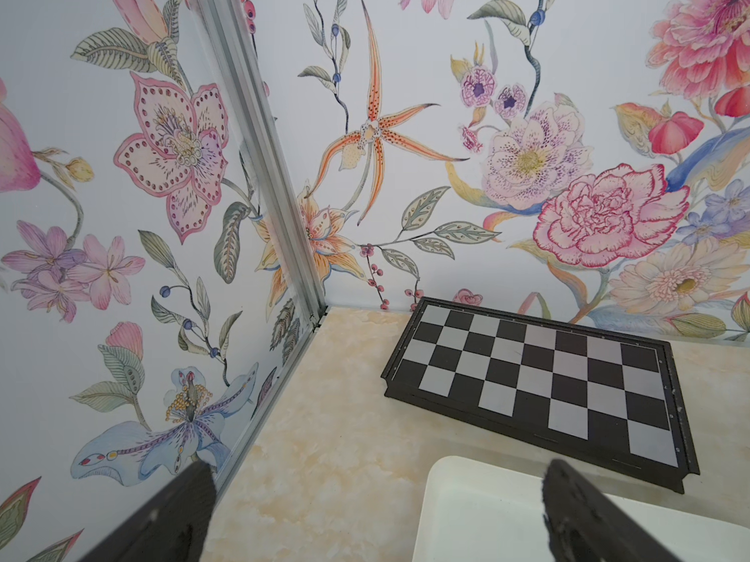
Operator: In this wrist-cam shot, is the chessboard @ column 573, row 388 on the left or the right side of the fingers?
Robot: right
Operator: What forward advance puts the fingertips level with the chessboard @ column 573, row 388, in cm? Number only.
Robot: 22.7
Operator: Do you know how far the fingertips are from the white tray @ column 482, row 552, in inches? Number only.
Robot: 11.2
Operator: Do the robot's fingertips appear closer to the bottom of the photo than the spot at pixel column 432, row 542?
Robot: no
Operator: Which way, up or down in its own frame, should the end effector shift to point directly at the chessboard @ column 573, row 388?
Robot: down
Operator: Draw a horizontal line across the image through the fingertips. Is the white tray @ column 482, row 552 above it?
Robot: no
